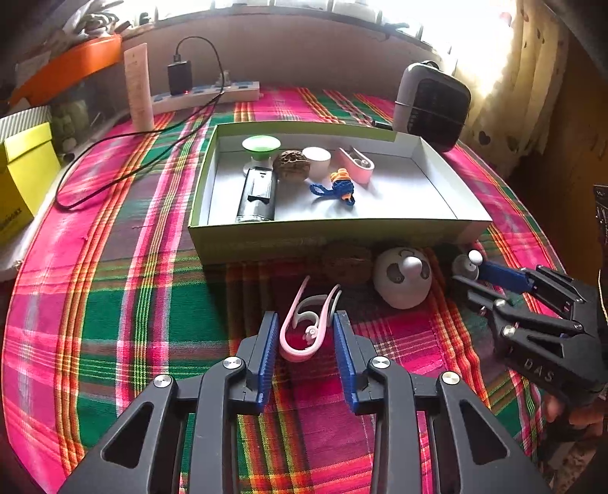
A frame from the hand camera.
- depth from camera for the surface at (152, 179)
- Around 19.1 cm.
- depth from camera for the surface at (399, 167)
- Around 24.5 cm.
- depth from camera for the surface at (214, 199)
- Around 17.7 cm.
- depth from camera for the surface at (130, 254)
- Around 14.0 cm.
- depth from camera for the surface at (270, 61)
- Around 40.5 cm.
